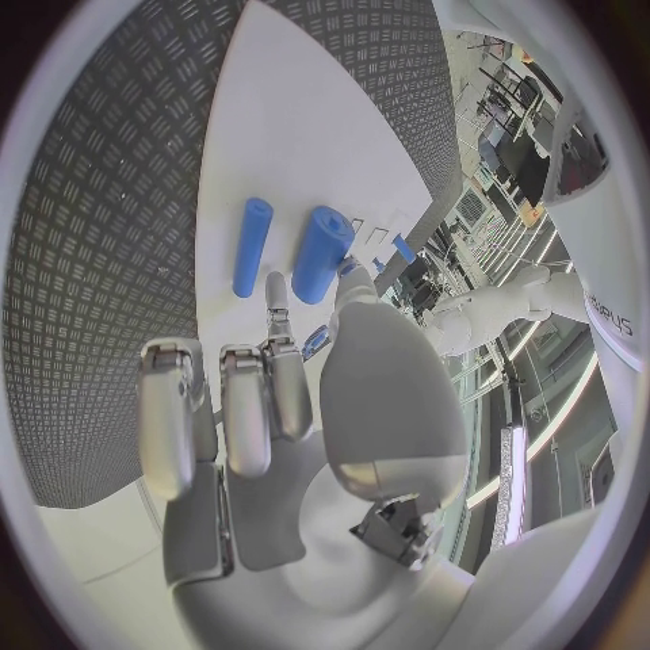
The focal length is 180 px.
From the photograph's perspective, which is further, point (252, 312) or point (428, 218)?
point (428, 218)

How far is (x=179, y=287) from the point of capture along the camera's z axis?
90 mm

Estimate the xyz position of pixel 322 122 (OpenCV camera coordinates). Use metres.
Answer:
(0.002, -0.086, 0.074)

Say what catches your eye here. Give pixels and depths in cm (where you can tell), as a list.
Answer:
- thin blue cylinder [253, 245]: 8.9 cm
- thick blue cylinder [320, 253]

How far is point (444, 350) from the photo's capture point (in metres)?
0.360

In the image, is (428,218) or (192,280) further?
(428,218)

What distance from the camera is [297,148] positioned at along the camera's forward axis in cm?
7.8

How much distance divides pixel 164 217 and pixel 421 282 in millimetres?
1880

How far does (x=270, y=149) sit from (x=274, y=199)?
26 millimetres

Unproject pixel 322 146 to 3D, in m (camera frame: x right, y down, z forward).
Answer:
(0.002, -0.082, 0.086)

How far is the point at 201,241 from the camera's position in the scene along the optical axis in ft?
0.262

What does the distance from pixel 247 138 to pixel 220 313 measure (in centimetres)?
10.2

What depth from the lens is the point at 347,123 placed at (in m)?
0.082

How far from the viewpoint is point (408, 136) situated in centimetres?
11.9

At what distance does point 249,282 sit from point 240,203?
3.8cm

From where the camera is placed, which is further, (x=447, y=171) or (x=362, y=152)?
(x=447, y=171)

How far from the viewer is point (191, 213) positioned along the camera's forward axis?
0.068 metres

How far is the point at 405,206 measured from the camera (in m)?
0.219
